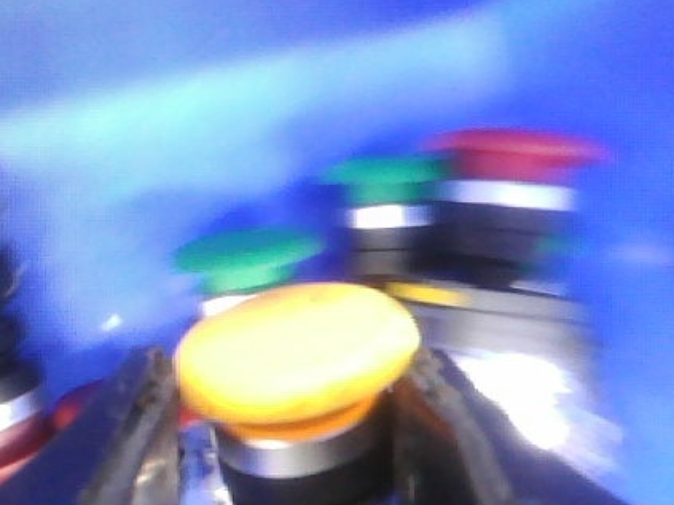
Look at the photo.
The image puts the surface at column 295, row 66 at a depth of 0.235 m.
The camera depth at the yellow button @ column 297, row 351 is 0.112 m.
The distance of the yellow button @ column 297, row 351 from the surface at column 502, row 376 is about 0.110 m.
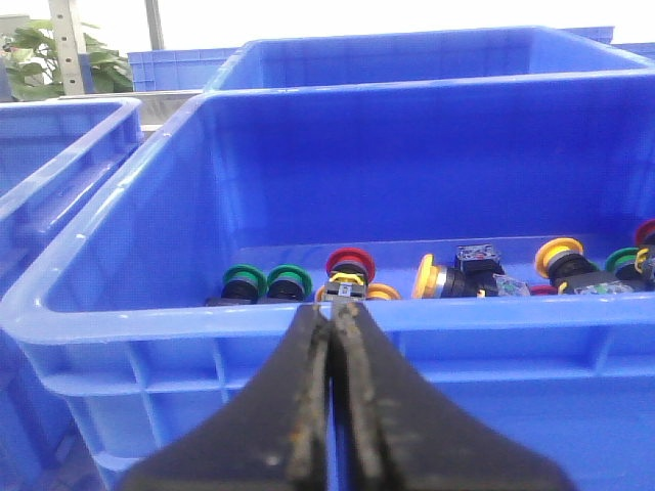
The image puts the red button @ column 352, row 263 at a depth of 0.370 m.
The camera depth at the surface at column 58, row 120 is 0.437 m.
The distance of the surface at column 58, row 120 from the red button @ column 352, row 263 is about 0.284 m.
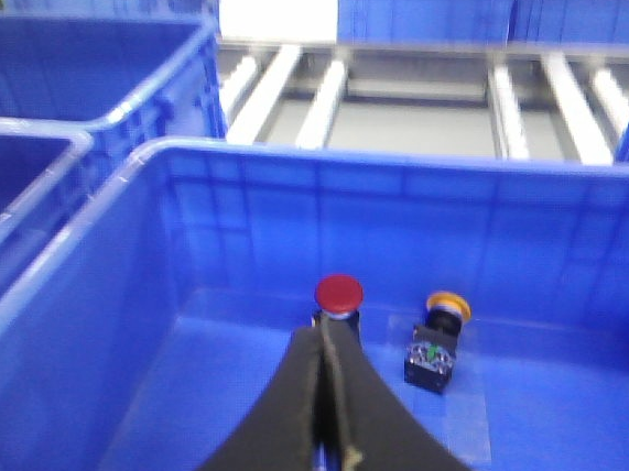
The image puts the surface at column 587, row 276 at a depth of 0.419 m.
The camera depth at the yellow button @ column 447, row 300 is 0.439 m.
The distance of the red button @ column 339, row 292 from the yellow button @ column 447, row 300 is about 0.098 m.
